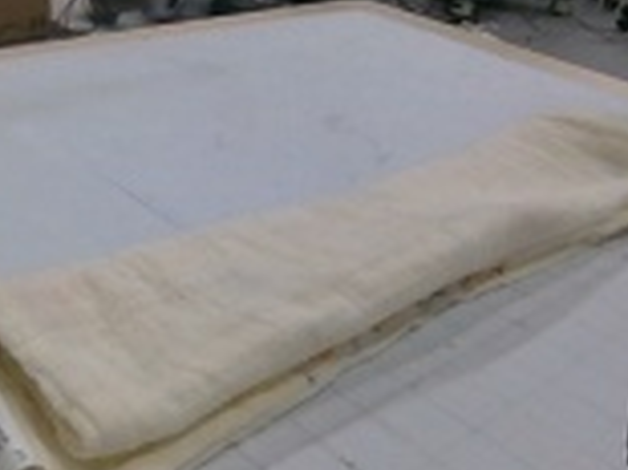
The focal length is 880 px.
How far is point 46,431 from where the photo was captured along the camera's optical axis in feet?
0.672

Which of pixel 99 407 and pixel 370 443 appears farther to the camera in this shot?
pixel 370 443

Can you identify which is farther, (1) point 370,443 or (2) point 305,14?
(2) point 305,14

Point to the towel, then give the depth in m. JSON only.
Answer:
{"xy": [318, 285], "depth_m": 0.257}

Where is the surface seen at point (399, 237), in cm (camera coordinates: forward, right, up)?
(28.4, 2.6, -0.1)

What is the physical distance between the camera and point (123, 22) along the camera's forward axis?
2.688 meters

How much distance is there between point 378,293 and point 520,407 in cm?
5.2

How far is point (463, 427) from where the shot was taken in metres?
0.248

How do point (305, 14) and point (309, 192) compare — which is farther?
point (305, 14)

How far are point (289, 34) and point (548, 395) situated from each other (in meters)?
0.364

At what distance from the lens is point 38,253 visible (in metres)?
0.297

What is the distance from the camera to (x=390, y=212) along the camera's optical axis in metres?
0.309

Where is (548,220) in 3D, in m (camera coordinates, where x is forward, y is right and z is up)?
(0.319, 0.081, 0.005)

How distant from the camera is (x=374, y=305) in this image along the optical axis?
0.846ft

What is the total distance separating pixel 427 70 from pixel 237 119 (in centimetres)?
16.1

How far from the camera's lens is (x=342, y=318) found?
25.0 centimetres

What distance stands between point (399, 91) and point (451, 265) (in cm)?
23.9

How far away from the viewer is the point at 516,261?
32.0 cm
